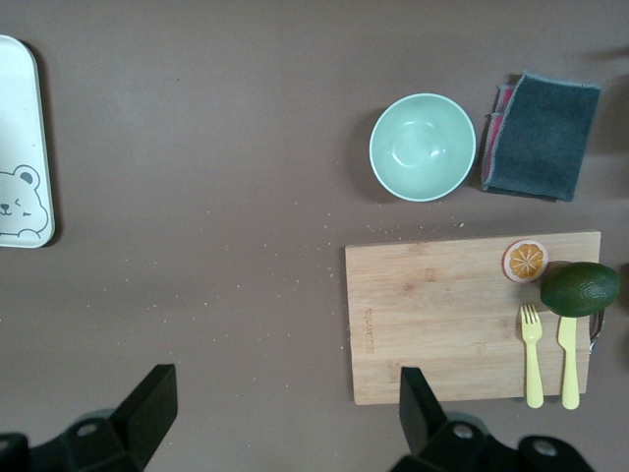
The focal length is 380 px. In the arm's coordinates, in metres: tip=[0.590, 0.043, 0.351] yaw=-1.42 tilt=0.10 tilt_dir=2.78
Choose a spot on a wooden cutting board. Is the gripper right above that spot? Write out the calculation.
Wooden cutting board: at (435, 304)
Where the gripper would land: (318, 230)
Gap right in the image ~ 0.157 m
Gap up in the image ~ -0.099 m
Image right, in the arm's axes = (cos(yaw), sin(yaw)) = (cos(-1.42), sin(-1.42)) = (0.150, -0.989)
Image up, in the arm's axes = (-sin(yaw), cos(yaw)) = (0.989, 0.150)
Move = gap right * image right + gap up * image up = 0.157 * (0.150, -0.989) + (-0.099) * (0.989, 0.150) = (-0.074, -0.170) m
Goal = tip + move = (0.590, 0.043) + (-0.074, -0.170) = (0.516, -0.127) m
Length of the move = sqrt((-0.074)**2 + (-0.170)**2) = 0.185 m
Lined up (within 0.02 m)? 0.185 >= 0.02, so no
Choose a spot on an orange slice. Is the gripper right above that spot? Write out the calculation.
Orange slice: at (525, 260)
Where the gripper would land: (318, 230)
Gap right in the image ~ 0.268 m
Gap up in the image ~ -0.036 m
Image right, in the arm's axes = (cos(yaw), sin(yaw)) = (cos(-1.42), sin(-1.42)) = (0.150, -0.989)
Image up, in the arm's axes = (-sin(yaw), cos(yaw)) = (0.989, 0.150)
Move = gap right * image right + gap up * image up = 0.268 * (0.150, -0.989) + (-0.036) * (0.989, 0.150) = (0.005, -0.270) m
Goal = tip + move = (0.590, 0.043) + (0.005, -0.270) = (0.595, -0.227) m
Length of the move = sqrt(0.005**2 + (-0.270)**2) = 0.270 m
Lined up (within 0.02 m)? 0.270 >= 0.02, so no
